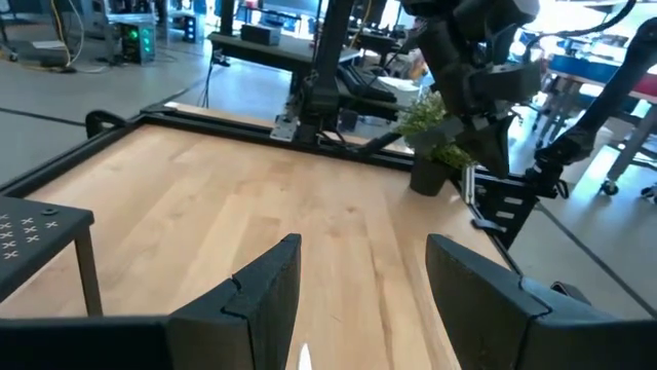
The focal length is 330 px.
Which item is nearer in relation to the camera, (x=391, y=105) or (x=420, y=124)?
(x=420, y=124)

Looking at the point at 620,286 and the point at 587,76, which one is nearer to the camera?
the point at 620,286

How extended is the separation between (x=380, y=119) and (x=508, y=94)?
0.83m

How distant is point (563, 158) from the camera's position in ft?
2.57

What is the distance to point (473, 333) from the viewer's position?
77 millimetres

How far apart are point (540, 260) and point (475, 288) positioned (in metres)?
2.58

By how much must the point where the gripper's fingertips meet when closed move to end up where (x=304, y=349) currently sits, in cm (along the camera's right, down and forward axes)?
(-3.7, 14.4, 22.5)

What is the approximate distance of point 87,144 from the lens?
578mm

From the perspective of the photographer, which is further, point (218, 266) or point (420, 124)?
point (420, 124)

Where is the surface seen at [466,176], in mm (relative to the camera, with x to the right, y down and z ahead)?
(290, -26, 711)

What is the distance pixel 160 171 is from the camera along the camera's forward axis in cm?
57.7

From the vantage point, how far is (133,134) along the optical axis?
2.230 feet

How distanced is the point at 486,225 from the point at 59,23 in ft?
16.88

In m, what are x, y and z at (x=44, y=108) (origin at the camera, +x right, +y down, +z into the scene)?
(-2.346, -0.654, 2.691)

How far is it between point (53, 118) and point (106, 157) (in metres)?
2.72

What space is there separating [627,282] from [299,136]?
2.56 metres

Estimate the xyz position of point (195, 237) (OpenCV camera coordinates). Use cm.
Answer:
(-18.3, 6.7, 44.8)

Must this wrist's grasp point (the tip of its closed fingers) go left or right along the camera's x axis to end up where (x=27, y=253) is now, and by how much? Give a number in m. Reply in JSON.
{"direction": "left", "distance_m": 0.197}

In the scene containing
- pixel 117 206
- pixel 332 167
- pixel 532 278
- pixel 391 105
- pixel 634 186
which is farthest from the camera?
pixel 634 186

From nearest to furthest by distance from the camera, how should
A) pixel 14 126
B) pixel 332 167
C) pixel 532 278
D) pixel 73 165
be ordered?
pixel 73 165 → pixel 332 167 → pixel 532 278 → pixel 14 126

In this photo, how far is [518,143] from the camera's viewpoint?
423.4 cm

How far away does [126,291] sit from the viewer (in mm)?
352

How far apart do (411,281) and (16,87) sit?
12.977ft

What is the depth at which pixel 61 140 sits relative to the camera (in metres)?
2.33

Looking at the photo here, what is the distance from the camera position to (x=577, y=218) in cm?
288.3

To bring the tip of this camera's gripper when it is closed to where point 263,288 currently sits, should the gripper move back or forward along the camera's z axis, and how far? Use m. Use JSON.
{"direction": "back", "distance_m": 0.040}

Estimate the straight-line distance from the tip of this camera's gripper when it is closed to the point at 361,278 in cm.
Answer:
34.9
